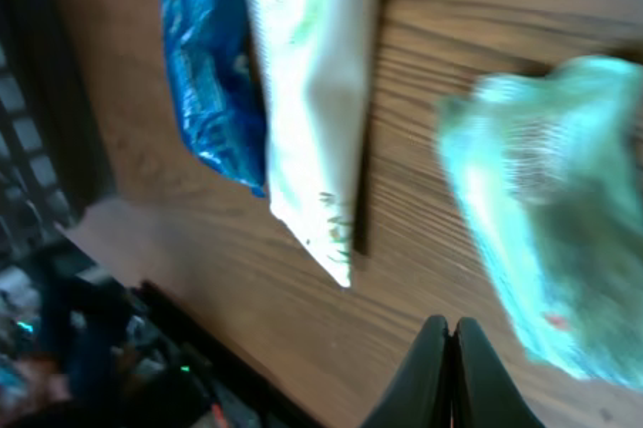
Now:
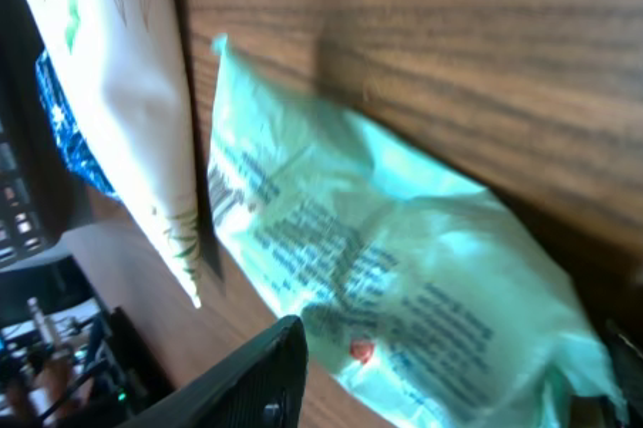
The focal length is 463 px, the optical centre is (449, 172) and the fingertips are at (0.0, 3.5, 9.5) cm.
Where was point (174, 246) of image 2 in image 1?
[339, 231]
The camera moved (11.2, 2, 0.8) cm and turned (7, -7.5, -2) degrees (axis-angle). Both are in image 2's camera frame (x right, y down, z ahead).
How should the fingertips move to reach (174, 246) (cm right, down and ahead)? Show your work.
In image 1: (339, 231)
Lens distortion: small
Without the rotation = (339, 231) rotated by (-7, 7.5, 2) degrees = (397, 285)
Shift in x = 397 - 174 = 223 px
Pixels from centre = 397 - 449 = -52 px
Depth = (focal length × move right - pixels from centre × move ahead) / shift = (463 × 11.2 - (-52) × 0.8) / 223 = (5185.6 - (-41.6)) / 223 = 5227.2 / 223 = 23.4 cm
Right of the camera = (x - centre x) × depth / focal length = (174 - 449) × 23.4 / 463 = -13.9 cm
Down from the camera = (y - centre y) × depth / focal length = (246 - 172) × 23.4 / 463 = 3.7 cm
From the fingertips = (right, down, depth) - fingertips = (-13.9, 3.7, 23.4) - (0.0, 3.5, 9.5) = (-13.9, 0.2, 13.9) cm
Is that point where the fingertips would close? no
